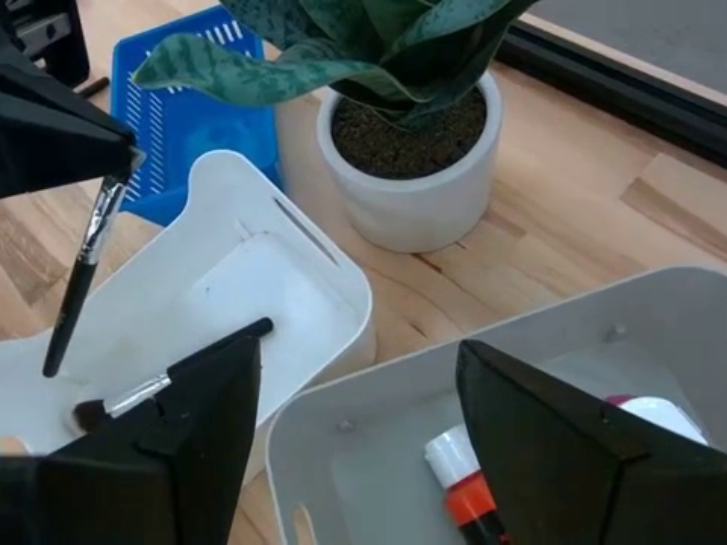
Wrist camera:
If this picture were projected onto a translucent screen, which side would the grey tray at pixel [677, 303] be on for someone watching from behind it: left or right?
Left
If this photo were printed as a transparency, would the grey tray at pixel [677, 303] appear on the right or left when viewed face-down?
Left
